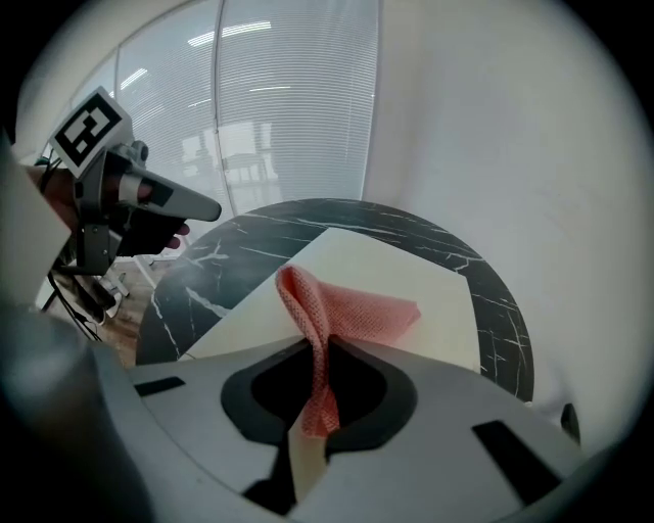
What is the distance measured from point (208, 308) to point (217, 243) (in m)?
0.196

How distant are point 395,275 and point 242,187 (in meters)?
1.264

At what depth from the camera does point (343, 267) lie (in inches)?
7.62

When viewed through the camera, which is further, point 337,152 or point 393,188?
point 393,188

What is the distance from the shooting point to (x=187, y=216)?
0.406ft

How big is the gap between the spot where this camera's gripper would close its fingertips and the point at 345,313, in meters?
0.025

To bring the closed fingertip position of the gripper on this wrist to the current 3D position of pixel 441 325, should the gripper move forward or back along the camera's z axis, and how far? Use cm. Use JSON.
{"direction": "forward", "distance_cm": 2.8}

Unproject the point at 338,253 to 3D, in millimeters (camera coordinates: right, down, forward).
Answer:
(17, -9, 213)

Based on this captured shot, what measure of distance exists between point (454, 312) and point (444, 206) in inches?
33.49

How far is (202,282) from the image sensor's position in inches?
9.17

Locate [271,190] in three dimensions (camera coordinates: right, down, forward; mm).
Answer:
(-426, -535, 1090)

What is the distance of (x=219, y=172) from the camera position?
927mm

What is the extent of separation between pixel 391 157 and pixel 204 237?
1.225m

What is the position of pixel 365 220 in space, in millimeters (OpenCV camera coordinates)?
(116, -121, 451)

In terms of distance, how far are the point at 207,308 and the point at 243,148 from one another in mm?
1160

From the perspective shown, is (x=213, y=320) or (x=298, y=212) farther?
(x=298, y=212)

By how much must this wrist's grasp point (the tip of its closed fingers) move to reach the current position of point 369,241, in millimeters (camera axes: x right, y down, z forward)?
(74, -82, 132)

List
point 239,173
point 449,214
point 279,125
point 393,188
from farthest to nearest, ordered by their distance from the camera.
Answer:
1. point 393,188
2. point 239,173
3. point 279,125
4. point 449,214

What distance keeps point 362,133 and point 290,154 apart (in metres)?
0.529

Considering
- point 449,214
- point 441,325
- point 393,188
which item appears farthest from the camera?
point 393,188

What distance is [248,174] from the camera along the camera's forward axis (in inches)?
38.86

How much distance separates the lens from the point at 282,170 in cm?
101.0

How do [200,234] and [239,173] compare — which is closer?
[239,173]

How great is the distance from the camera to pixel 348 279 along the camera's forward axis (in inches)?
7.01

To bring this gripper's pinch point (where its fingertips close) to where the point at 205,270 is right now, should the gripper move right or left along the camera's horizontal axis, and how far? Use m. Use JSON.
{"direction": "left", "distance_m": 0.229}

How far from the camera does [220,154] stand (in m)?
0.852

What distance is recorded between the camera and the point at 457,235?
65.8 centimetres
